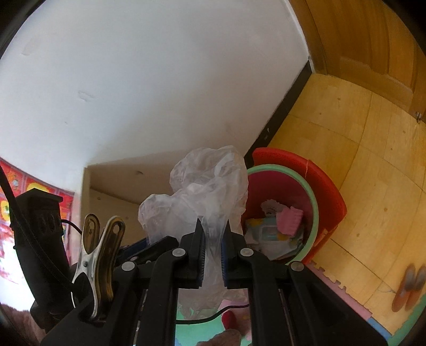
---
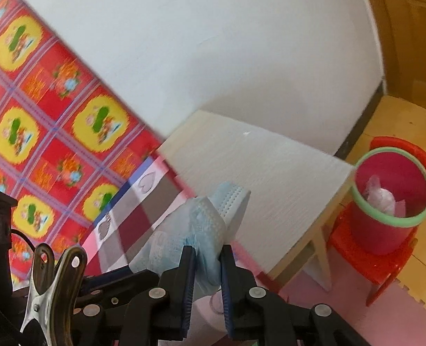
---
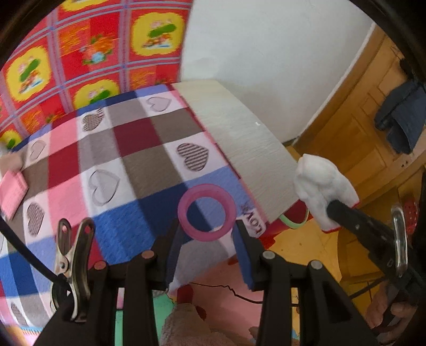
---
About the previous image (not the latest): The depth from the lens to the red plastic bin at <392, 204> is 473 mm.
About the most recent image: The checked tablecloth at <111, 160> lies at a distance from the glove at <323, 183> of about 279 mm.
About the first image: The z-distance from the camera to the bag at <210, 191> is 128 mm.
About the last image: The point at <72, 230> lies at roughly 160 mm from the camera.
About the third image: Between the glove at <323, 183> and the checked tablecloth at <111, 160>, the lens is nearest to the glove.
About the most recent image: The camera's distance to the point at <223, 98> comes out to 371 mm.
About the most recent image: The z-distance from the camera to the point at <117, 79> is 278 mm.
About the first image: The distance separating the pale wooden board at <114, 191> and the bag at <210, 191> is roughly 532 mm.
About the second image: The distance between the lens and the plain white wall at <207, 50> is 469 mm.
